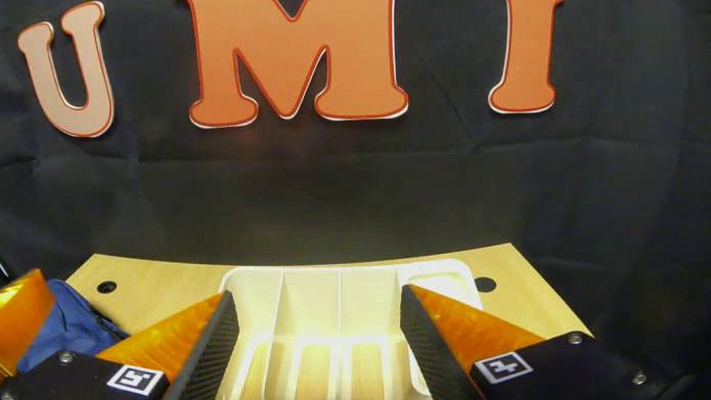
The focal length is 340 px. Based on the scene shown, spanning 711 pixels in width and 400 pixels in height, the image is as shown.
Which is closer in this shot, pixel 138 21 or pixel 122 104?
pixel 138 21

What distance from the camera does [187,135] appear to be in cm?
49.5

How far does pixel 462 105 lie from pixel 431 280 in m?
0.313

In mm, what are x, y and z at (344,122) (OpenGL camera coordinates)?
(-16, 138, -502)

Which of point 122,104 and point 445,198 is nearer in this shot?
point 122,104

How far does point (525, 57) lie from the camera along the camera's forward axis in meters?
0.456

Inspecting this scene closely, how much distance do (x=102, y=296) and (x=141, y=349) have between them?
696 millimetres

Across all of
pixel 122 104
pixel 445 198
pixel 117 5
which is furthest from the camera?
pixel 445 198

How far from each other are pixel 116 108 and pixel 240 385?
576mm

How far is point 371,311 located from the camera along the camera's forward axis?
1.559 feet

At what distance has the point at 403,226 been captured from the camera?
0.645m

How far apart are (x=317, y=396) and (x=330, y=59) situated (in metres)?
0.564

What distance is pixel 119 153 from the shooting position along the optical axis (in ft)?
1.652

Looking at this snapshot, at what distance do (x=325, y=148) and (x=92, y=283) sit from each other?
66.7 centimetres

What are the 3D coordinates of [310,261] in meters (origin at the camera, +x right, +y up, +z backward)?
(-0.093, -0.151, -0.690)

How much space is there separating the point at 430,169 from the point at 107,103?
0.603 metres

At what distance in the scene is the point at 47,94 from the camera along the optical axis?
15.96 inches

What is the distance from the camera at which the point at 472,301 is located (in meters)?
0.374

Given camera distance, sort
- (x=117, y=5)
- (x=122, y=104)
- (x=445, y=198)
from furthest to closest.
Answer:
(x=445, y=198)
(x=122, y=104)
(x=117, y=5)

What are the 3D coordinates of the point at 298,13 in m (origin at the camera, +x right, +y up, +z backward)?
(-0.074, 0.301, -0.393)

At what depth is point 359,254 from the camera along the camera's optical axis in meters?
0.684

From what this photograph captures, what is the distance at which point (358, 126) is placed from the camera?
50.8 centimetres

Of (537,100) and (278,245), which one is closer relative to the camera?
(537,100)
